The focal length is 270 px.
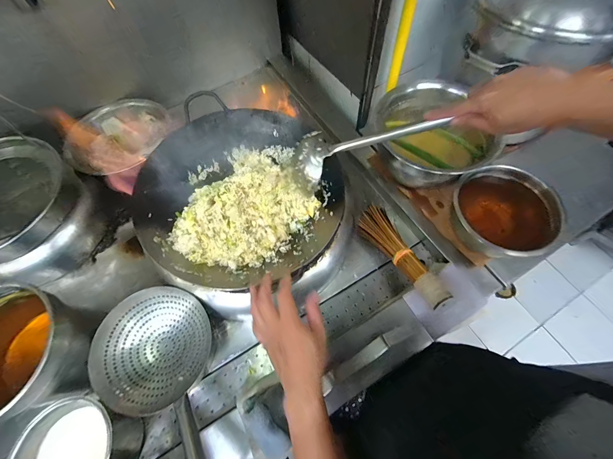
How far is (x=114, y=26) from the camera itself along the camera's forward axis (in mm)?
862

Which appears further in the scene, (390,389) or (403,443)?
(390,389)

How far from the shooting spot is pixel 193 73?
106.1 centimetres

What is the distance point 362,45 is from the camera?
0.749m

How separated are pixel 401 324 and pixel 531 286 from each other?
1.357 m

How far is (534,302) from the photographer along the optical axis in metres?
1.427

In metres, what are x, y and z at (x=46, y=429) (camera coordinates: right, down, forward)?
(-0.496, 0.382, 0.523)

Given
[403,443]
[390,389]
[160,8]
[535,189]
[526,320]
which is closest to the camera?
[403,443]

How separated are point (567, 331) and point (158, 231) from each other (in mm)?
1915

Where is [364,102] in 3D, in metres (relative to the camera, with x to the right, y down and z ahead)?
(0.181, -0.397, 0.858)

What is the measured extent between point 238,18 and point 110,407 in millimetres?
1196

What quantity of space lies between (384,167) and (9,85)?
1.045m

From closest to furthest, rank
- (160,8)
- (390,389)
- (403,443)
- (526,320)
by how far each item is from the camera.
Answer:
(403,443), (390,389), (160,8), (526,320)

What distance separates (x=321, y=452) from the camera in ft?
1.059

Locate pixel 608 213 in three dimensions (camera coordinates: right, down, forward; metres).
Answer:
(1.402, -0.076, 1.270)

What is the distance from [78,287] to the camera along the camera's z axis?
738 millimetres

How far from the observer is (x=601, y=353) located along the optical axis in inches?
53.64

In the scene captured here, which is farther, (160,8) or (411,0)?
(160,8)

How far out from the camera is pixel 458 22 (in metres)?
0.777

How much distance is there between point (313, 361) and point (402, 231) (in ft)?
1.652

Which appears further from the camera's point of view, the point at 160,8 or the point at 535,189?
the point at 160,8

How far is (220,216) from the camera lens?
607 millimetres

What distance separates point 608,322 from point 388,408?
1677 mm
